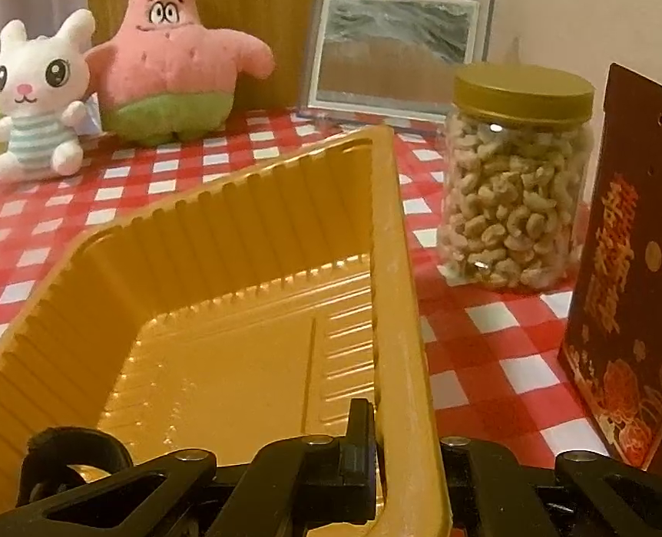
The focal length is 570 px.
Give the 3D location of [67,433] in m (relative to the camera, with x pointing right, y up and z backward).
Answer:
(-0.100, -0.061, -0.193)

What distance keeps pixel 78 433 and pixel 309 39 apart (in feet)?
1.841

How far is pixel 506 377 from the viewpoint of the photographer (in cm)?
29.7

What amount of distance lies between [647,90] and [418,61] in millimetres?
442

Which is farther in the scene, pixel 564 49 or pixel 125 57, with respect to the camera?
pixel 125 57

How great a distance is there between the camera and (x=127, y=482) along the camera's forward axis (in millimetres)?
78

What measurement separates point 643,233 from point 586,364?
0.087 metres

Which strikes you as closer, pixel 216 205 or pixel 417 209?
pixel 216 205

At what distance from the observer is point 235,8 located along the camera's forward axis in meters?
0.661

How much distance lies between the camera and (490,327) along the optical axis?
0.335 metres

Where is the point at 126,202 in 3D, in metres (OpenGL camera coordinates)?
(-0.192, 0.061, -0.512)

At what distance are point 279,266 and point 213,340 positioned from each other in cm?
5.5

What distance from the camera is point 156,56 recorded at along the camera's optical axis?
56.8cm

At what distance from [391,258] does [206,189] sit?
16.8 cm

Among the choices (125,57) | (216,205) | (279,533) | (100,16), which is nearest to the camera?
(279,533)

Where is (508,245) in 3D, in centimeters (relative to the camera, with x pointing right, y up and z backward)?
(11.2, 1.5, -35.3)

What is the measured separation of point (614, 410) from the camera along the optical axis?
23.5cm

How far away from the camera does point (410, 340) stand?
0.128m

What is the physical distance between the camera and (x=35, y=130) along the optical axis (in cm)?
53.9

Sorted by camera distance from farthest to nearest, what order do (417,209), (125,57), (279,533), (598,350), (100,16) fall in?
1. (100,16)
2. (125,57)
3. (417,209)
4. (598,350)
5. (279,533)

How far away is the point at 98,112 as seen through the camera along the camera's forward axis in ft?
1.969

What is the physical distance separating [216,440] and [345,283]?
10.3 centimetres

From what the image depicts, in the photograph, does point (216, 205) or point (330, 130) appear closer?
point (216, 205)
